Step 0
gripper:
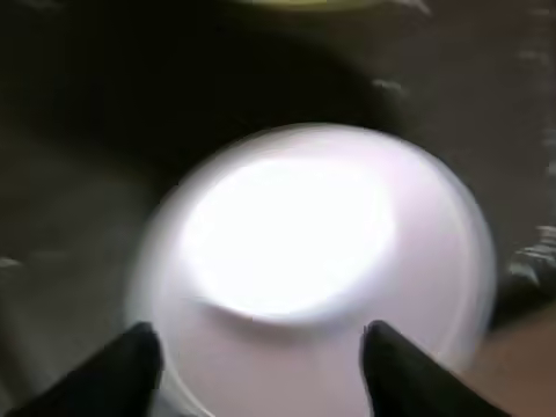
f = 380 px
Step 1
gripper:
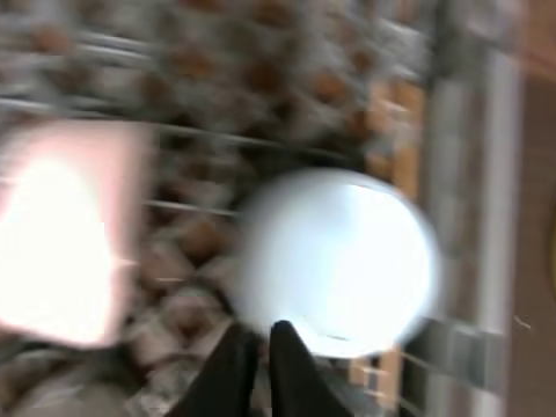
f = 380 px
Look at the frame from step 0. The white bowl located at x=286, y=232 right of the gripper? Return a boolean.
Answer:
true
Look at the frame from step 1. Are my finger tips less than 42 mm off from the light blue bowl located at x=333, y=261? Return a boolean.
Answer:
false
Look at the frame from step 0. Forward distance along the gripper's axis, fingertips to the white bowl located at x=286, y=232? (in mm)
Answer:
approximately 69 mm
